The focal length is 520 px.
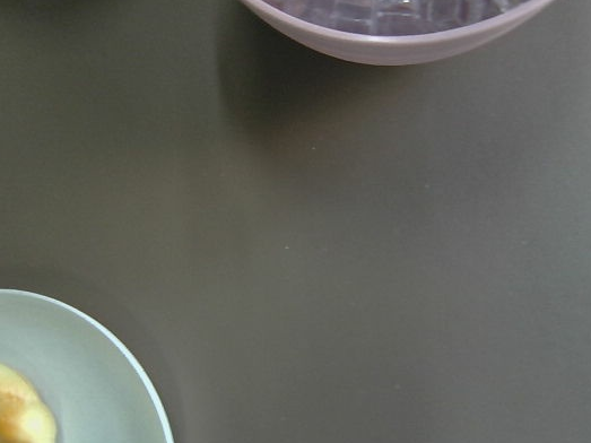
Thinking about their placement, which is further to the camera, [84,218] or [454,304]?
[84,218]

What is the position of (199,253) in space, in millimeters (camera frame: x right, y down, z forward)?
(-56, 19, 306)

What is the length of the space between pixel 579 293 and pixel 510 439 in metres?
0.09

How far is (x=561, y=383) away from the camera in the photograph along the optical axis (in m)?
0.27

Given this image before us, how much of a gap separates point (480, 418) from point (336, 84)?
20.2 cm

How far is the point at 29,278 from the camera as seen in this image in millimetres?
319

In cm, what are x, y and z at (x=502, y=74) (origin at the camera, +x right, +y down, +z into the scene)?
(11.6, -8.2, 29.0)

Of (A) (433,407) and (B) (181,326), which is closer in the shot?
(A) (433,407)

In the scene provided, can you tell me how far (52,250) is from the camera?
0.32 meters

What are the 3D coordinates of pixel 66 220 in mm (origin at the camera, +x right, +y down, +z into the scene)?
(-138, 0, 319)

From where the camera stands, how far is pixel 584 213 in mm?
278

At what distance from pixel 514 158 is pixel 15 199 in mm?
296

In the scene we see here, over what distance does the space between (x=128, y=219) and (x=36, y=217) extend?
58mm

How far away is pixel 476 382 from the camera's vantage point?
279mm

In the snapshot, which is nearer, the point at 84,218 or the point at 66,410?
the point at 66,410

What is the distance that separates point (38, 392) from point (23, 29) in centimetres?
22.1

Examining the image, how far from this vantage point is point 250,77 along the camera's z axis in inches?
12.20

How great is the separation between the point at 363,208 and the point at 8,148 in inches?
8.71

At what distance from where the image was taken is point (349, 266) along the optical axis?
0.29 metres

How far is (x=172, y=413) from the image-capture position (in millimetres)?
300

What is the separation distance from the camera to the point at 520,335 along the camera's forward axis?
27.8 cm
